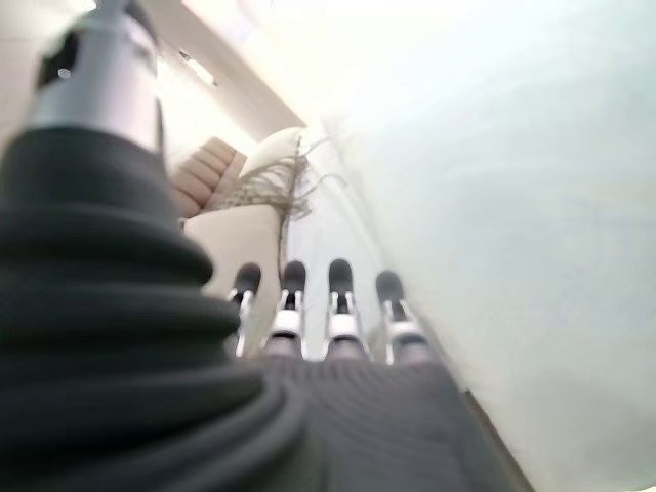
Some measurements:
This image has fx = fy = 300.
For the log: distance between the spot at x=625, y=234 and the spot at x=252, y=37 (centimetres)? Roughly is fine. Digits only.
305
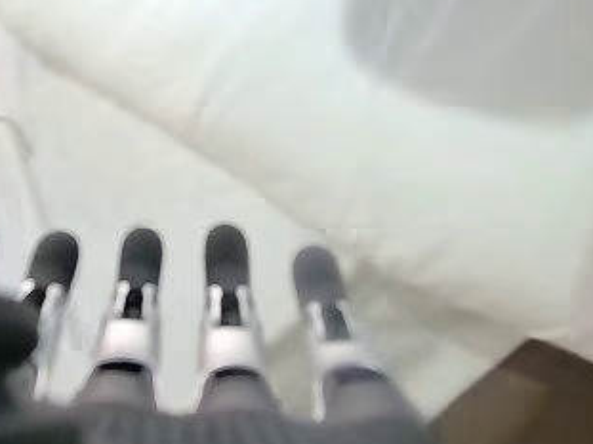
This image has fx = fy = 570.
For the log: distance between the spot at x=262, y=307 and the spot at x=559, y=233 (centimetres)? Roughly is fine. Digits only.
20
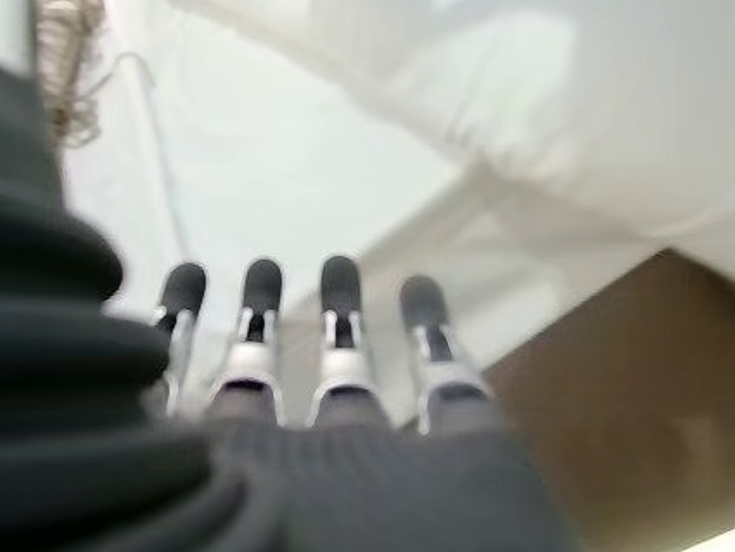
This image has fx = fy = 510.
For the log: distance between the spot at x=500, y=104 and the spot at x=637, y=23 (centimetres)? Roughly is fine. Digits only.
7
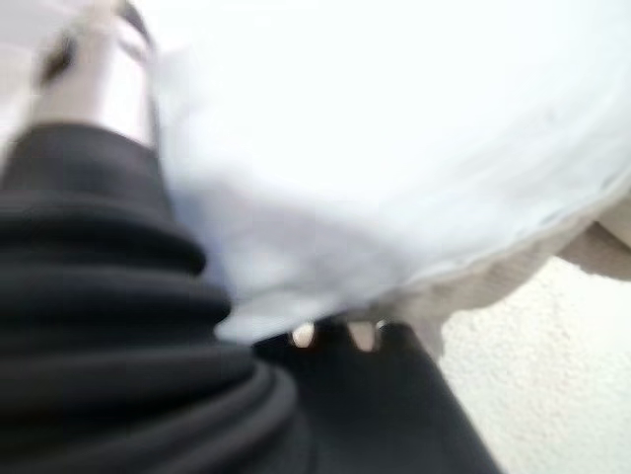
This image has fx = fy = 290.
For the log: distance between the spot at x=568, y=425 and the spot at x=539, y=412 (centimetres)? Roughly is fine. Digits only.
3
